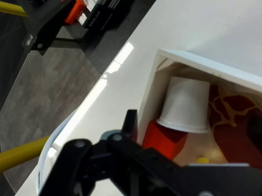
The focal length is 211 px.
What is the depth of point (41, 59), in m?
1.792
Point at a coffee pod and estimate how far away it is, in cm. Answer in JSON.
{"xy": [186, 104], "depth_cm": 18.2}
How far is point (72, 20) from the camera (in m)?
0.283
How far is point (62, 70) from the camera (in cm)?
168.7
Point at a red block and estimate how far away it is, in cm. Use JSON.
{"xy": [163, 140], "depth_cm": 19.6}
